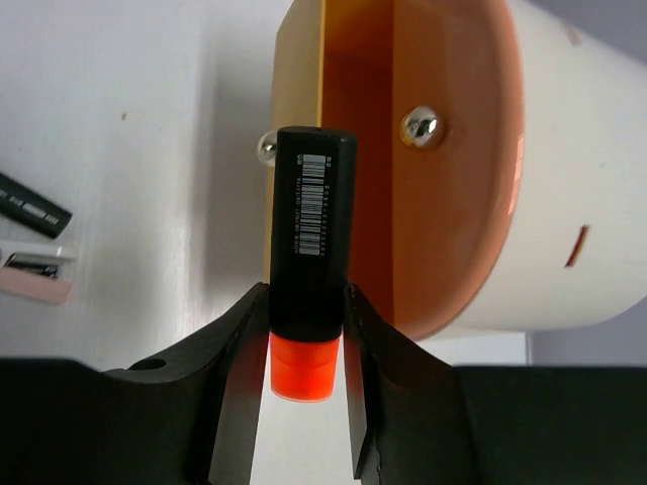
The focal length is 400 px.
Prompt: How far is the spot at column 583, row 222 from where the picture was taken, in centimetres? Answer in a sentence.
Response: The spot at column 583, row 222 lies at roughly 19.2 centimetres from the camera.

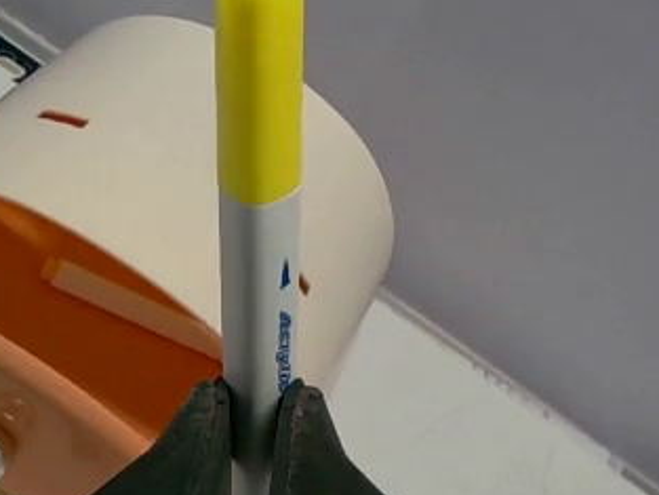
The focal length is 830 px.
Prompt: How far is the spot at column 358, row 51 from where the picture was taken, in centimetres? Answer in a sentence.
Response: The spot at column 358, row 51 lies at roughly 62.7 centimetres from the camera.

